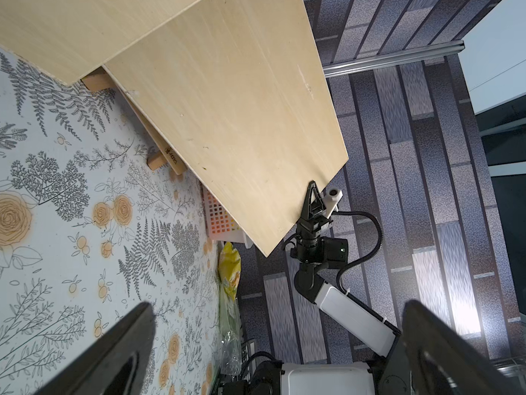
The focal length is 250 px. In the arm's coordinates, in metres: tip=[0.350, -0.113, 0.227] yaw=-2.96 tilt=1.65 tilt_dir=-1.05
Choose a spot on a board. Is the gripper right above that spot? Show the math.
Board: pixel (223, 78)
Spot straight below the gripper: left of the picture
Offset right in the picture ≈ -0.151 m (measured in the arm's xy plane; from this camera angle, the point appears right of the landing spot)
Offset up in the picture ≈ 0.289 m
Picture right, in the arm's axes = (cos(yaw), sin(yaw)) = (cos(-2.96), sin(-2.96)) = (-0.984, -0.181)
Picture up, in the arm's axes = (-sin(yaw), cos(yaw)) = (0.181, -0.984)
Move = offset right × picture right + offset up × picture up = -0.151 × (-0.984, -0.181) + 0.289 × (0.181, -0.984) = (0.201, -0.257) m
Target = tip + move = (0.350, -0.113) + (0.201, -0.257) = (0.551, -0.370) m
Length of the move = √(0.201² + (-0.257)²) = 0.326 m
Lined up (within 0.02 m)? 0.326 ≥ 0.02, so no
